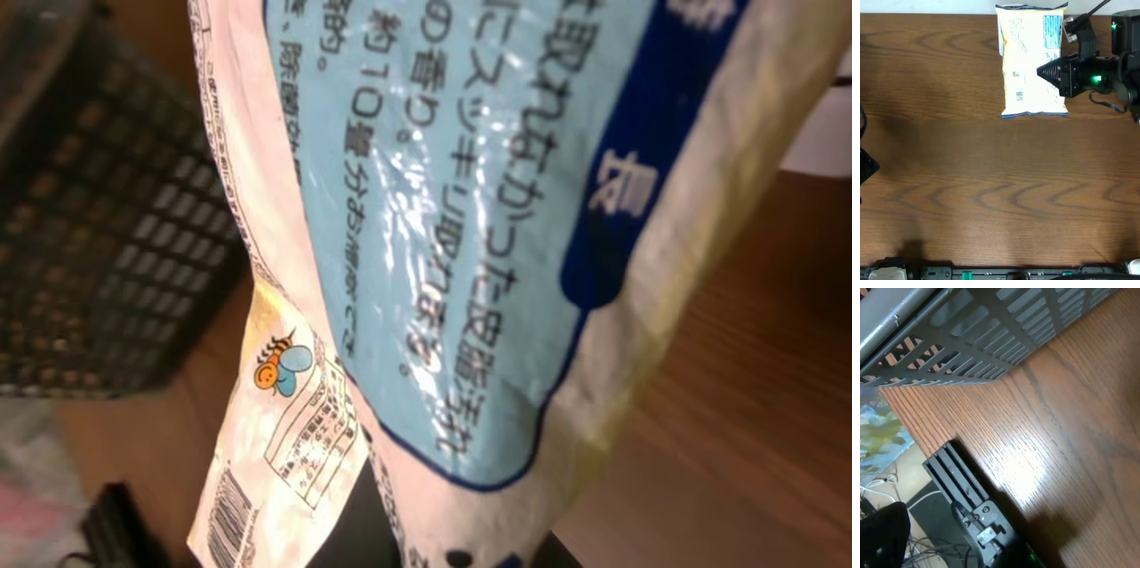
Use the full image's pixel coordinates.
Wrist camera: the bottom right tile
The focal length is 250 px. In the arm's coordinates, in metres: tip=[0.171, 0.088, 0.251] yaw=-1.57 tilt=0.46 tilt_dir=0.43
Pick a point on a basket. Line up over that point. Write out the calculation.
Basket: at (972, 342)
Where the gripper would land: (1064, 446)
Offset right in the picture ≈ -0.055 m
Offset up in the picture ≈ 0.090 m
Picture right, in the arm's axes = (cos(yaw), sin(yaw)) = (cos(-1.57), sin(-1.57)) = (0.001, -1.000)
Picture up, in the arm's axes = (-sin(yaw), cos(yaw)) = (1.000, 0.001)
Move = offset right * picture right + offset up * picture up = -0.055 * (0.001, -1.000) + 0.090 * (1.000, 0.001) = (0.090, 0.055) m
Target = tip + move = (0.171, 0.088) + (0.090, 0.055) = (0.261, 0.143) m
Distance to move = sqrt(0.090^2 + 0.055^2) = 0.105 m
Already lined up (within 0.02 m)? 0.105 >= 0.02, so no
